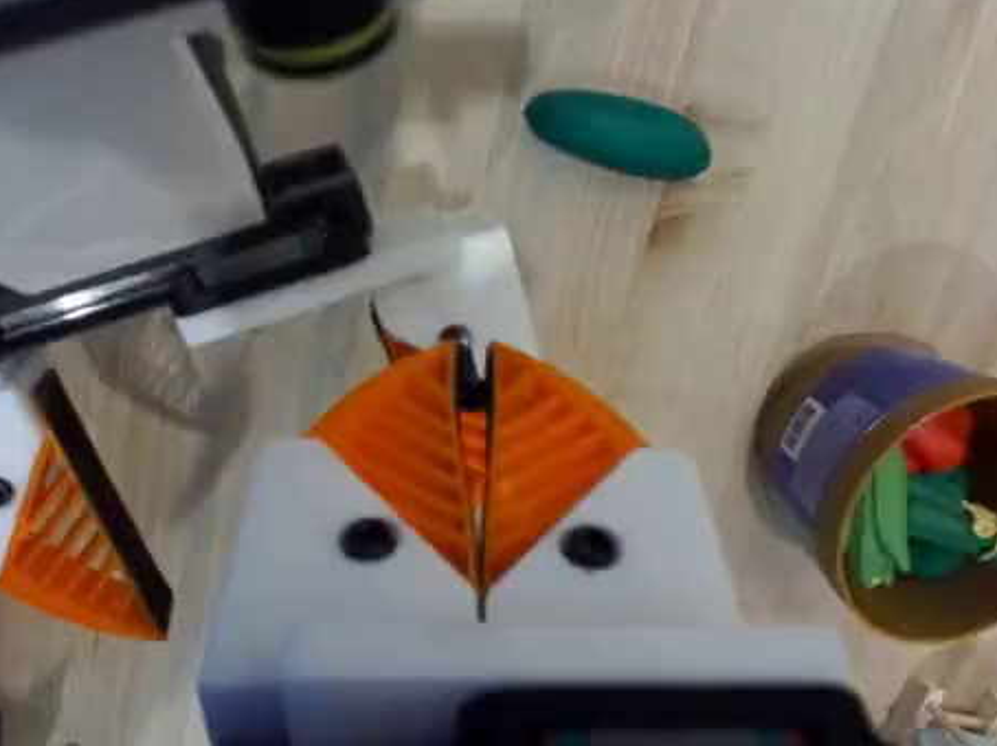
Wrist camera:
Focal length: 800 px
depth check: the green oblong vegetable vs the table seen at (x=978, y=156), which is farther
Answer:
The table.
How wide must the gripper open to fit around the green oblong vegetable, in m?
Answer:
0.032 metres.
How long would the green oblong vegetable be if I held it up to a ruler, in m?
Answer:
0.089 metres.
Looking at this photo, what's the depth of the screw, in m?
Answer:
0.207 metres.
